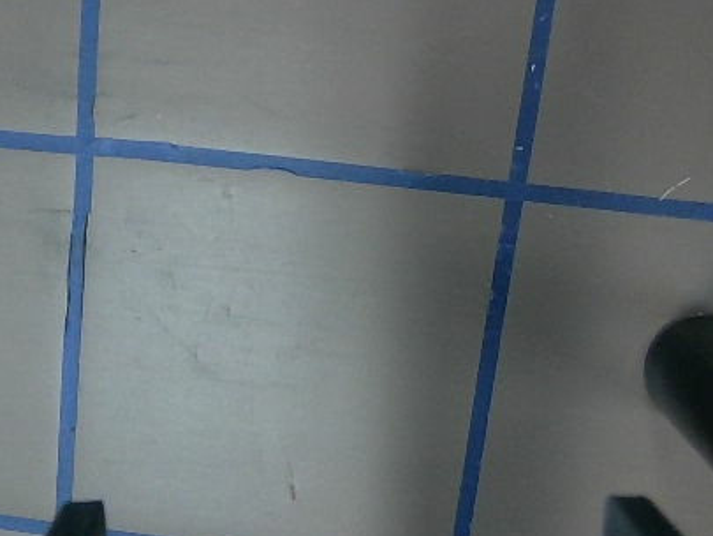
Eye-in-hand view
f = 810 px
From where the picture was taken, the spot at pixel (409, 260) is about 464 millimeters away.
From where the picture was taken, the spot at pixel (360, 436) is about 488 millimeters away.
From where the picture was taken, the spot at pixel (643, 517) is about 141 millimeters away.
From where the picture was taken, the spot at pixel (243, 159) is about 448 millimeters away.
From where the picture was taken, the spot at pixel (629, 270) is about 468 millimeters away.
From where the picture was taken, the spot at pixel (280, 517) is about 499 millimeters away.
